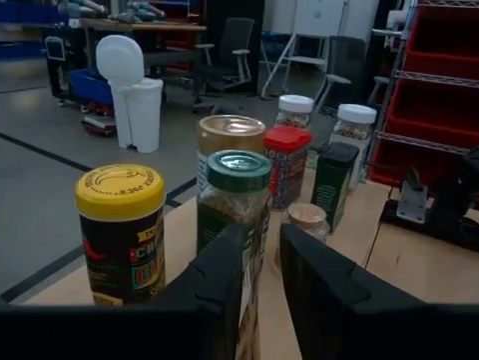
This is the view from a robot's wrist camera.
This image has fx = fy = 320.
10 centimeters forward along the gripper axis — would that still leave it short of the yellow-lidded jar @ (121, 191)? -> nope
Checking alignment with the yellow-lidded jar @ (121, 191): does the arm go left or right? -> left
